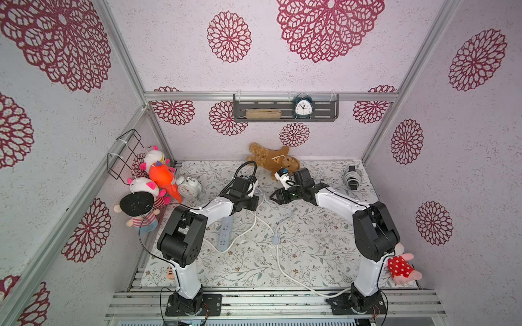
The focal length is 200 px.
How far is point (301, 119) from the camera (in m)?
0.929
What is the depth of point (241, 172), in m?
1.188
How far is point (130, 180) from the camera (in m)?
0.862
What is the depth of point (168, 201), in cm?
98.6
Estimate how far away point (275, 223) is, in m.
0.973
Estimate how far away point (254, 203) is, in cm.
86.9
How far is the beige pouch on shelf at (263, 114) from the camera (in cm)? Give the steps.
Real span ≈ 16.1 cm
Endpoints: (245, 114), (281, 114)
Span in pixels = 281 - 245 = 36 px
Distance from the camera = focal length × real span / span in pixels = 200 × 16.1 / 36 = 89.4 cm
